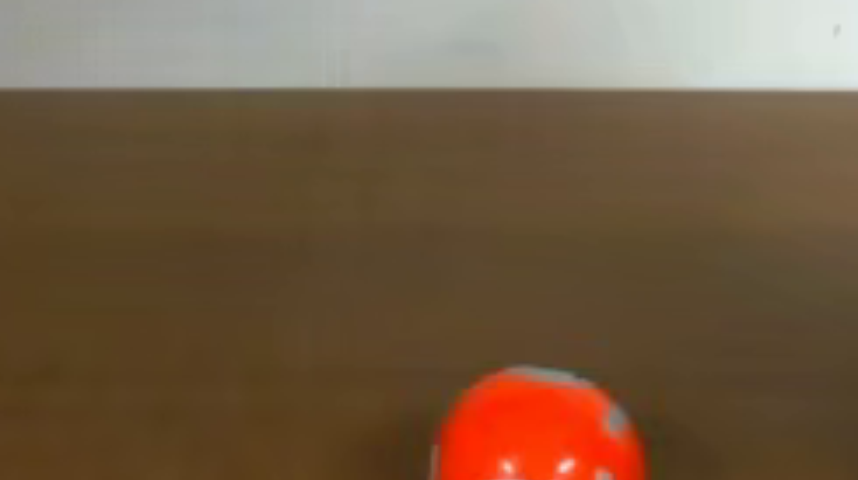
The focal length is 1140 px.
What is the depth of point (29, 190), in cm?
52.8
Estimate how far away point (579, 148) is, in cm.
55.6
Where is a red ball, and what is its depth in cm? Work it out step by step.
Position in the image: (541, 453)
Opposite edges: (432, 476), (642, 476)
Span in the image = 642 - 432 = 210 px
True span ≈ 5.5 cm
Depth = focal length * true span / span in the image = 1140 * 5.5 / 210 = 29.9 cm
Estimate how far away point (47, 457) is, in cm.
36.8
